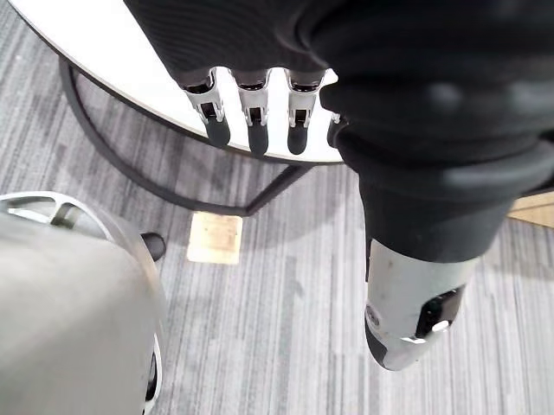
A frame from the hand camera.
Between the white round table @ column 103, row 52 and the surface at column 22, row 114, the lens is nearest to the white round table @ column 103, row 52.
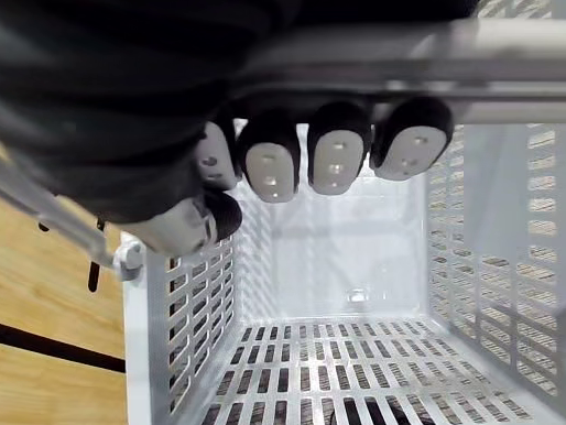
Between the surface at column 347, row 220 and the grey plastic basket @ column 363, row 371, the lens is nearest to the grey plastic basket @ column 363, row 371.
